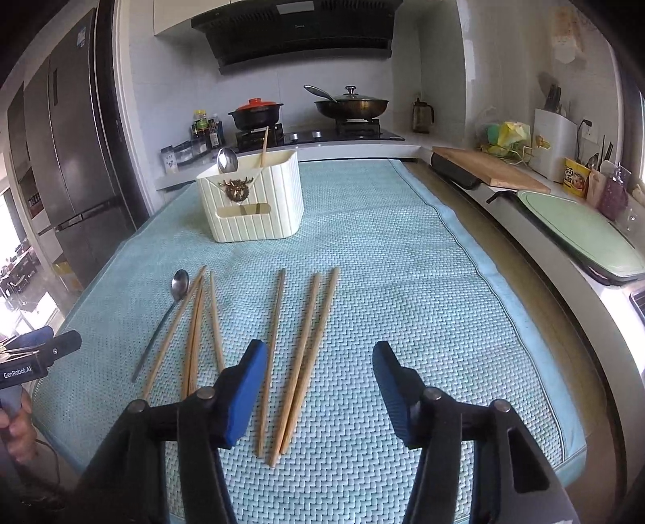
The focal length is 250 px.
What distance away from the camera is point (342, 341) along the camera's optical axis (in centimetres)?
24.4

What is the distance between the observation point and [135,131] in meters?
0.62

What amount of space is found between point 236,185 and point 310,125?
43.10 inches

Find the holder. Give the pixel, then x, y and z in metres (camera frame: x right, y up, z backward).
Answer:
[252, 201], at (-0.104, 0.121, -0.365)

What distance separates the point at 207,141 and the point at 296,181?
39.33 inches

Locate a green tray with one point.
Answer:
(585, 229)

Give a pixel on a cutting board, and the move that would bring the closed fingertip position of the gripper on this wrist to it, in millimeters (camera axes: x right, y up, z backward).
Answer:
[488,169], offset (396, 294, -308)

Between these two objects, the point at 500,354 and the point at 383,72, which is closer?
the point at 500,354

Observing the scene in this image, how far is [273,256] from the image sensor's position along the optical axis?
357mm

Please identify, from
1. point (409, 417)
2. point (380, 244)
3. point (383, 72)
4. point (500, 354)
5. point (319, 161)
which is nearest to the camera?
point (409, 417)

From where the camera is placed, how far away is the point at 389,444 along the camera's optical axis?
0.516 feet

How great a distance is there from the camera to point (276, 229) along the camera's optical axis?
15.57 inches

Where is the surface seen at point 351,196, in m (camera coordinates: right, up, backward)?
(0.074, 0.187, -0.535)

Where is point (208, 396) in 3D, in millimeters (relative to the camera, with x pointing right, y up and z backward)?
(-35, -37, -67)

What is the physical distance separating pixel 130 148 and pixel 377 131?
1.00 metres

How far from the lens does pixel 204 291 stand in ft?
1.06

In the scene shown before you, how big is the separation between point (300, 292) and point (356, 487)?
0.745 ft

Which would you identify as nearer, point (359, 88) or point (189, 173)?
point (189, 173)

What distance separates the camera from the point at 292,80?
1007 millimetres

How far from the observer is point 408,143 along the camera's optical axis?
74.3cm
